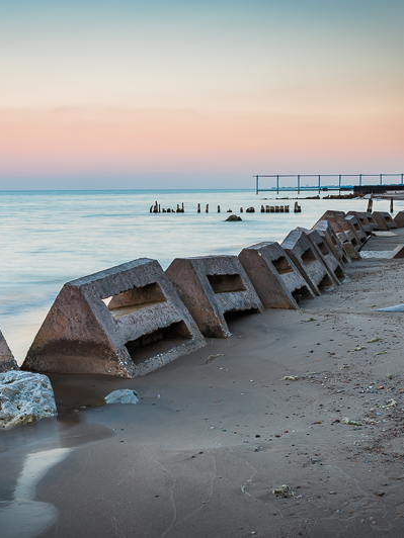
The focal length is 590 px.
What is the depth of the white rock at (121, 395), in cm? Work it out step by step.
Edges: (104, 398), (138, 398)
Real span ≈ 27.0 cm
Span in pixels = 138 − 104 = 34 px
Distance from the camera = focal length × real span ÷ span in pixels = 590 × 27.0 ÷ 34 = 468.5 cm
